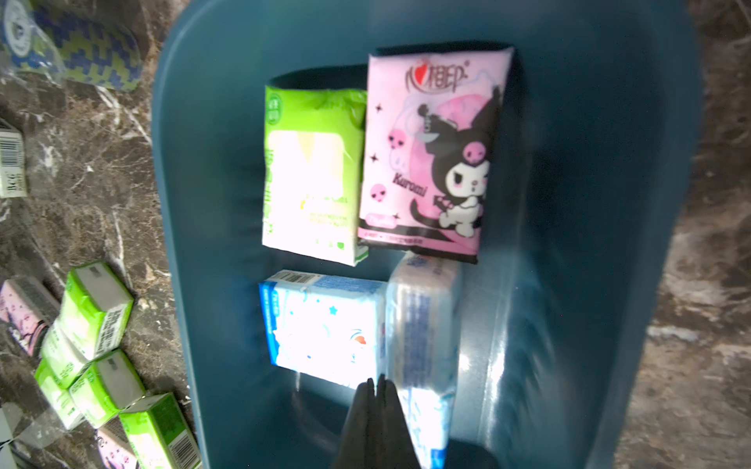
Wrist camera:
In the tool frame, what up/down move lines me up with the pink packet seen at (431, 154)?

2.8 inches up

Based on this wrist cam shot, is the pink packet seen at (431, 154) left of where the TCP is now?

no

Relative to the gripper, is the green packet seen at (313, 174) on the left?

yes

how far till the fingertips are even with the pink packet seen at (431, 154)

about 1.5 inches

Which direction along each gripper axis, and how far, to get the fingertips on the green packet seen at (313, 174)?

1.1 inches to the left, 2.4 inches up, 2.1 inches forward

